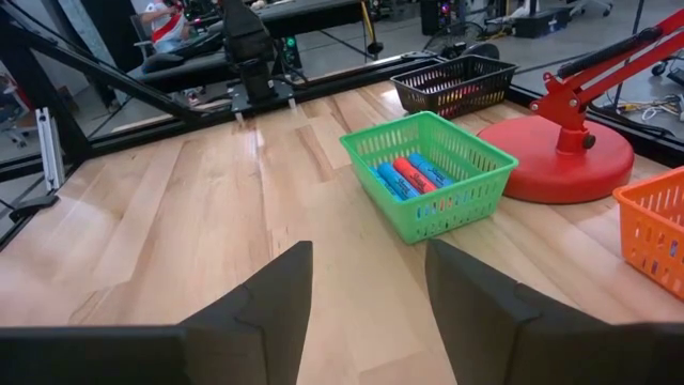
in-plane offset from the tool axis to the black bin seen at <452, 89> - right 0.15 meters, up 0.03 meters
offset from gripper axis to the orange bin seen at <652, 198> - right 0.21 meters, down 0.03 meters
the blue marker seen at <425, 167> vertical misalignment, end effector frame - down 0.05 meters
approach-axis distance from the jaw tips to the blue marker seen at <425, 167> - 0.26 meters
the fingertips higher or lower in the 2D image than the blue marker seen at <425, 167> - lower
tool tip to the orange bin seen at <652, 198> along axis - 0.13 meters
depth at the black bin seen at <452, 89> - 0.48 meters
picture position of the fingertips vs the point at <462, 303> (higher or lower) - higher
